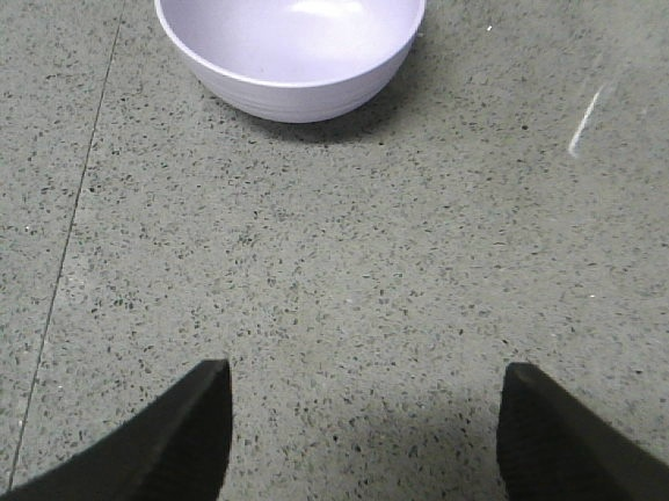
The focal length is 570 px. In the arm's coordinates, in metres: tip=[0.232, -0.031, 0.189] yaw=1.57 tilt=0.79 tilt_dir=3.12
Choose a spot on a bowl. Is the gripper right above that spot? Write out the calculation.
Bowl: at (286, 60)
Spot straight below the gripper: (356, 459)
Gap right in the picture ≈ -0.045 m
Gap up in the picture ≈ 0.217 m
Picture right, in the arm's axes = (cos(yaw), sin(yaw)) = (cos(1.57), sin(1.57)) = (0.001, 1.000)
Picture up, in the arm's axes = (-sin(yaw), cos(yaw)) = (-1.000, 0.001)
Move = gap right · picture right + gap up · picture up = -0.045 · (0.001, 1.000) + 0.217 · (-1.000, 0.001) = (-0.217, -0.045) m
Target = tip + move = (0.232, -0.031) + (-0.217, -0.045) = (0.015, -0.076) m
Distance to move = √((-0.217)² + (-0.045)²) = 0.222 m
Lined up (within 0.02 m)? 0.222 ≥ 0.02, so no
